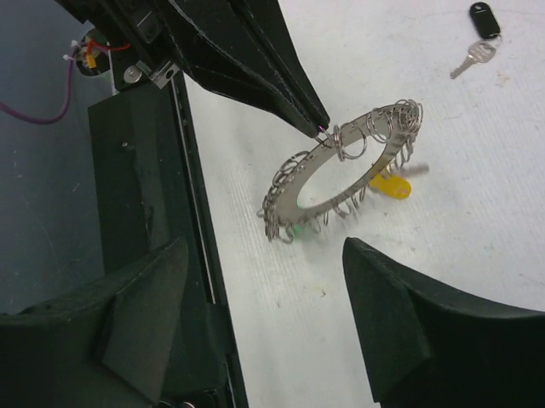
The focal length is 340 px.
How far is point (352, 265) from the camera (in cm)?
13.2
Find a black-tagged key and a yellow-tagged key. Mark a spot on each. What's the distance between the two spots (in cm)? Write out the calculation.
Black-tagged key: at (481, 14), depth ≈ 36.4 cm
Yellow-tagged key: at (396, 187), depth ≈ 35.2 cm
Gap in the image plane ≈ 21.5 cm
Depth gap = 36.4 − 35.2 = 1.2 cm
Distance = √(gap in the image plane² + depth gap²) = √(21.5² + 1.2²) = 21.5 cm
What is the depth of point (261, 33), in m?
0.15
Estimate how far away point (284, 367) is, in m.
0.34
